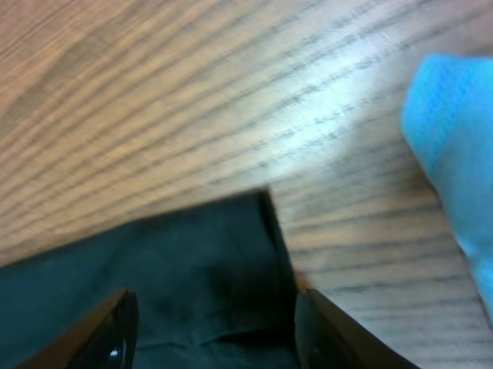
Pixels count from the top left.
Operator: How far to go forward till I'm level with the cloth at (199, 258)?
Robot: 2.4 inches
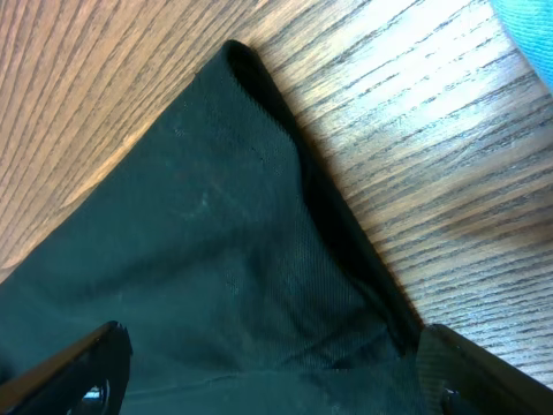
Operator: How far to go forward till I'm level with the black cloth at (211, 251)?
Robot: 2.6 inches
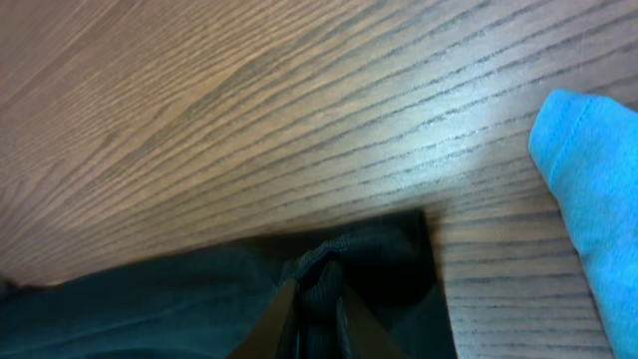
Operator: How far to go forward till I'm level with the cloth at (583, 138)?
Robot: 1.8 inches
